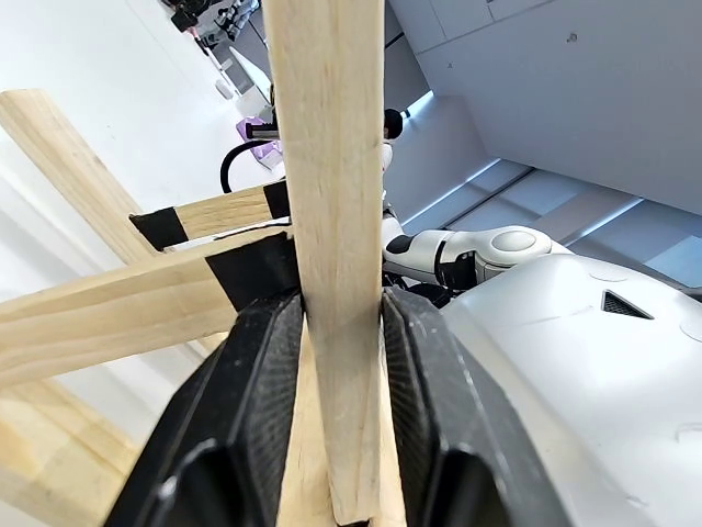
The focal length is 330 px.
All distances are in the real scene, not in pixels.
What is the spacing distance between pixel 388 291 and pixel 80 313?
0.105 m

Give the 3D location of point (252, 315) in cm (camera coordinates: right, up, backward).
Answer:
(-2.3, -0.8, -7.7)

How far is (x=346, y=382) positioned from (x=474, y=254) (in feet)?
0.909

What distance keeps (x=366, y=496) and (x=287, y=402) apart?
11.0 cm

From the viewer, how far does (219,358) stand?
65mm

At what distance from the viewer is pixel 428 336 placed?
0.224 ft

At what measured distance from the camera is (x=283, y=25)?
2.57 inches

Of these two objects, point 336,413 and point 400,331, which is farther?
point 336,413

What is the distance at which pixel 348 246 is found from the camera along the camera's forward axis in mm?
84

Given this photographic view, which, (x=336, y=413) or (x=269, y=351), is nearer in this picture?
(x=269, y=351)

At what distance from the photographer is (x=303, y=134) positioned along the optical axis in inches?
2.87

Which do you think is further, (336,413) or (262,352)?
(336,413)

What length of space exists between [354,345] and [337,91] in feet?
0.208

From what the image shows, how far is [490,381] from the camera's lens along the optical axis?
0.065 metres

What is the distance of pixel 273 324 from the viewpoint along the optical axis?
0.240 ft

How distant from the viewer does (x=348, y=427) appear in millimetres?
114

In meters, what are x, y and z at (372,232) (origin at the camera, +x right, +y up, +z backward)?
(0.006, 0.012, -0.084)

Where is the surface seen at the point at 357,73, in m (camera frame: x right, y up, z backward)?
(0.001, 0.043, -0.069)

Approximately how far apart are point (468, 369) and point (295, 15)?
7.6cm

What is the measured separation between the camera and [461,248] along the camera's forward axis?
352 mm
